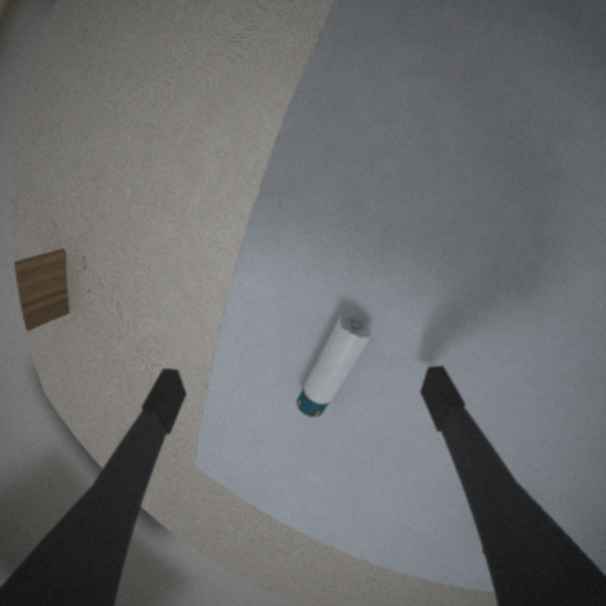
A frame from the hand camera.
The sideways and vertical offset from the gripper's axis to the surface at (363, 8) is 3 cm to the right and 15 cm up.
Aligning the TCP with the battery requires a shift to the right.
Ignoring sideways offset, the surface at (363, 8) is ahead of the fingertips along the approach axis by 4 cm.
